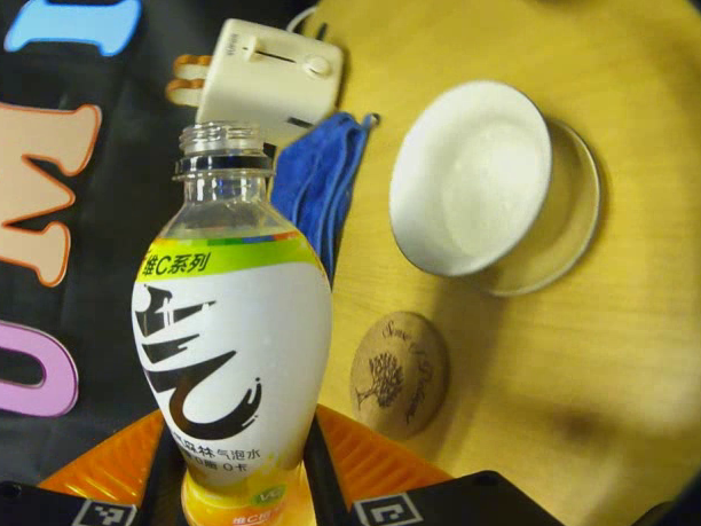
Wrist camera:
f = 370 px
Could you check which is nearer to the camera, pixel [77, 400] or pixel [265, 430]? pixel [265, 430]
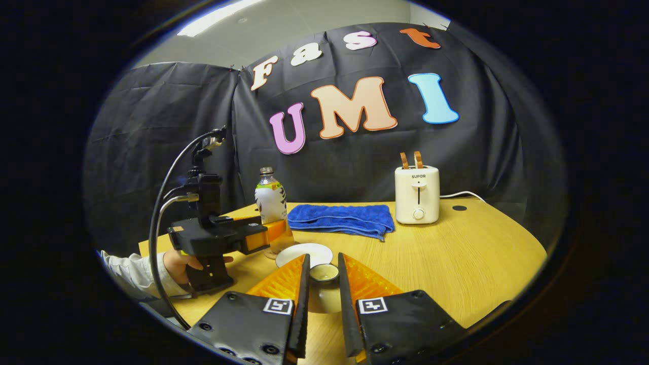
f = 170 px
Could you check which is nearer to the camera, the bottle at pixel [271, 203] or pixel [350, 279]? pixel [350, 279]
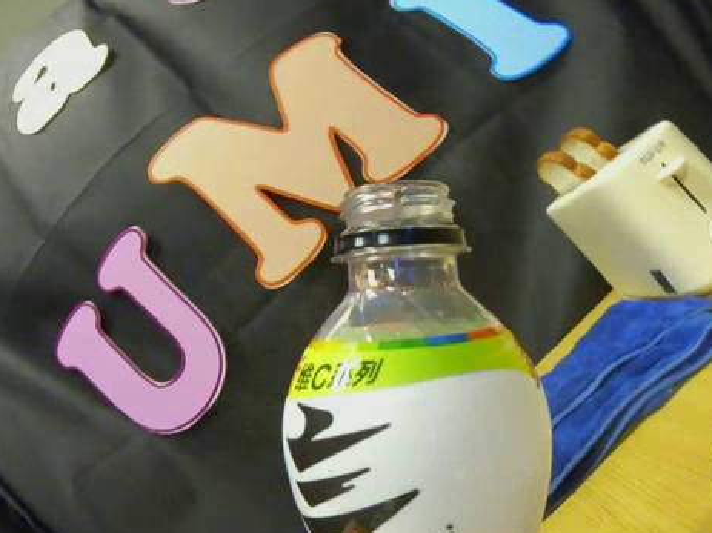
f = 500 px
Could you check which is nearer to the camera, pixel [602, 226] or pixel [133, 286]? pixel [602, 226]
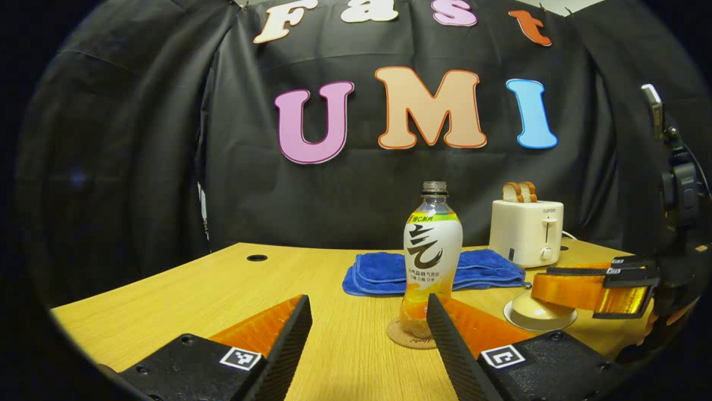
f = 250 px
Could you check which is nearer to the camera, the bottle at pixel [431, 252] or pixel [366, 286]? the bottle at pixel [431, 252]
